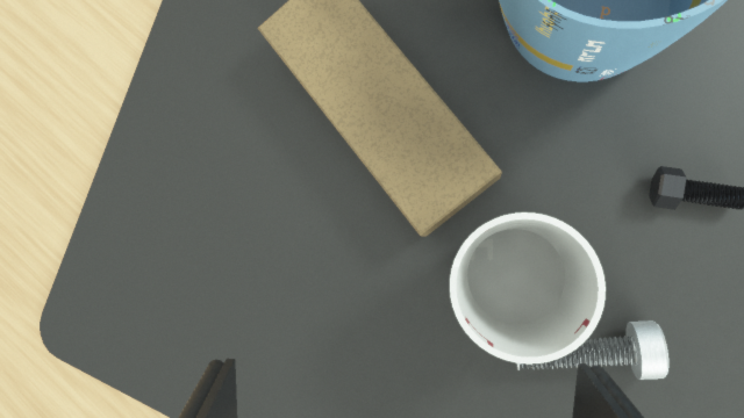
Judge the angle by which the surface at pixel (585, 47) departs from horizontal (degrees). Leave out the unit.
87

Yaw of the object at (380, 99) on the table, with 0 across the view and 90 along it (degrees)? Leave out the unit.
52

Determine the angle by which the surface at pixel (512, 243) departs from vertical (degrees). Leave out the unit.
90

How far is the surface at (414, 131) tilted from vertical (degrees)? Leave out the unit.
90

